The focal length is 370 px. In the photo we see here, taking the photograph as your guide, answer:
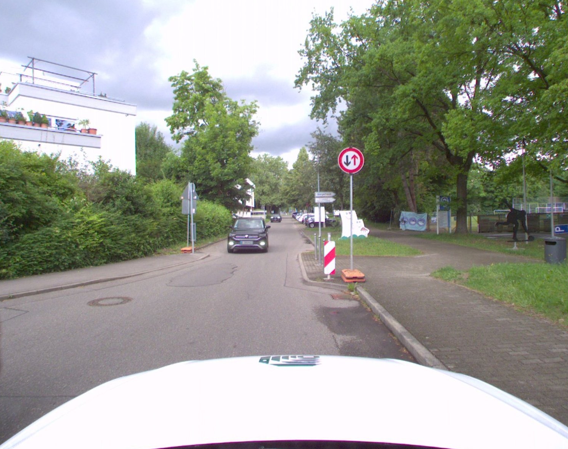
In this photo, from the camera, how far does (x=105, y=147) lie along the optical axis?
21.3m

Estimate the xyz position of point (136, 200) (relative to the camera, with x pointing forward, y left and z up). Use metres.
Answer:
(13.53, 5.40, 0.87)

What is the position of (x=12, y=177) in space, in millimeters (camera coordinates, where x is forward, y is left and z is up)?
(9082, 6682, 1145)

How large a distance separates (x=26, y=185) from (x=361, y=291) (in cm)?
873

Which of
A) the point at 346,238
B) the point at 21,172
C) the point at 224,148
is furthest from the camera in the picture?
the point at 224,148

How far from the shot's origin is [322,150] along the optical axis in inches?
968

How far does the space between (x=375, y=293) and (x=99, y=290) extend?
5762mm

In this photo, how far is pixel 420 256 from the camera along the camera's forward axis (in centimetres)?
1464

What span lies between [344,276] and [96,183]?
31.6 feet

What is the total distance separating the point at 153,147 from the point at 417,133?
25.7 m

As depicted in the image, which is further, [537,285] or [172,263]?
[172,263]

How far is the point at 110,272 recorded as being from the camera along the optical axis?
10.2 metres

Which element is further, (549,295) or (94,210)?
(94,210)

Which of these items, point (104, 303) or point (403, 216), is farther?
point (403, 216)

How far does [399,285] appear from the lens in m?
7.42

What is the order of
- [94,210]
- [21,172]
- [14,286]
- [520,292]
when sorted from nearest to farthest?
1. [14,286]
2. [520,292]
3. [21,172]
4. [94,210]

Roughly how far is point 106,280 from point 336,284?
561cm

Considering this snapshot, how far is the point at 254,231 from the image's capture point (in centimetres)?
1640

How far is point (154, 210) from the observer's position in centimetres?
1460

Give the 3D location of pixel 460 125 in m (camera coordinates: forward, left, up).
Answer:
(15.49, -7.40, 4.13)

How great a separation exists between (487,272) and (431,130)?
1875 cm

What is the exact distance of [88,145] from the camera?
1806 cm

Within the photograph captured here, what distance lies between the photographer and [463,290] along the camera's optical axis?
261 inches
